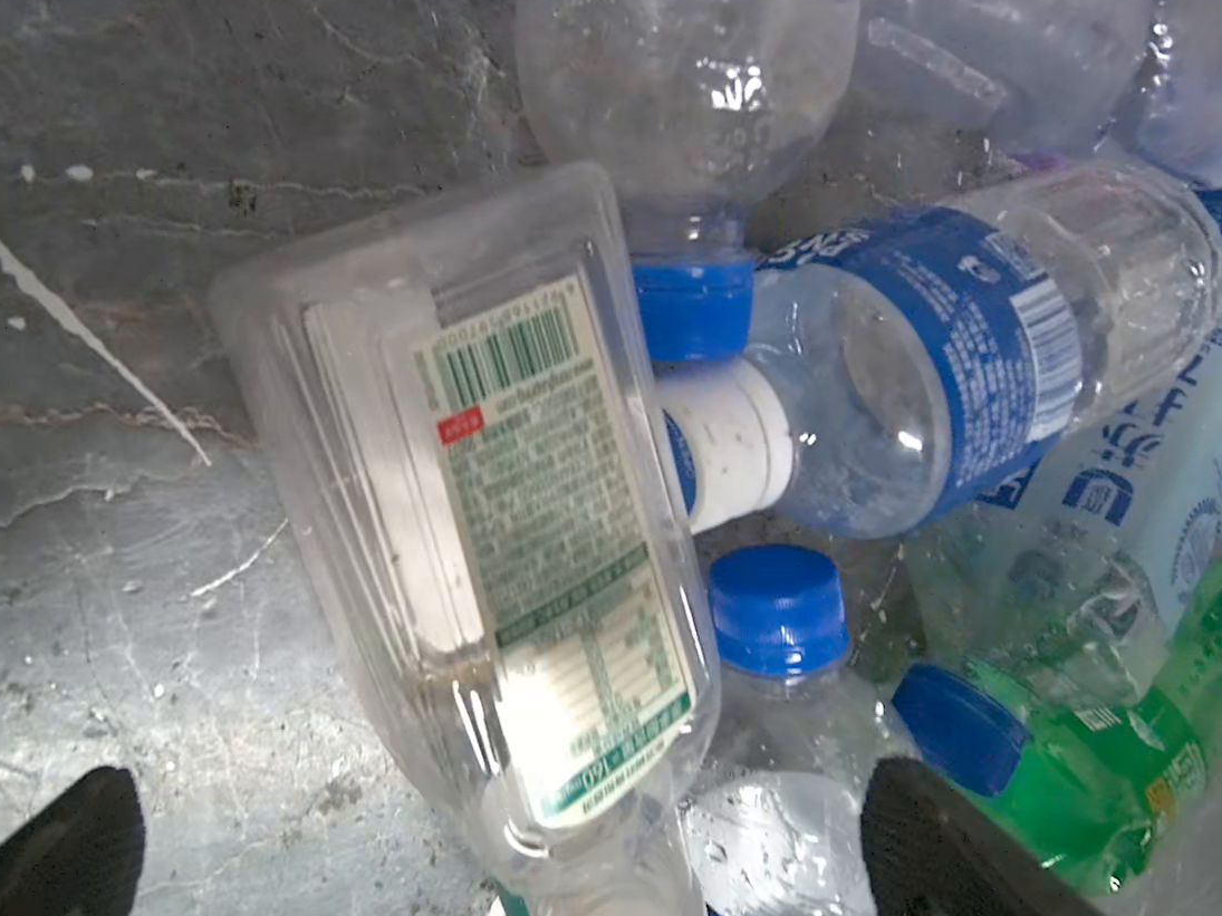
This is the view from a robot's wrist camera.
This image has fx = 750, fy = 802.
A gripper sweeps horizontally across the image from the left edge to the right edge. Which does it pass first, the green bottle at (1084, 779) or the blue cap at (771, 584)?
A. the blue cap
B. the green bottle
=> A
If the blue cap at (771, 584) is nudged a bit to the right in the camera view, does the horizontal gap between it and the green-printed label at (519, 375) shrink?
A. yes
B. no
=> B
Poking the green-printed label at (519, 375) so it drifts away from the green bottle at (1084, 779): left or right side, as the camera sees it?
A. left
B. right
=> B
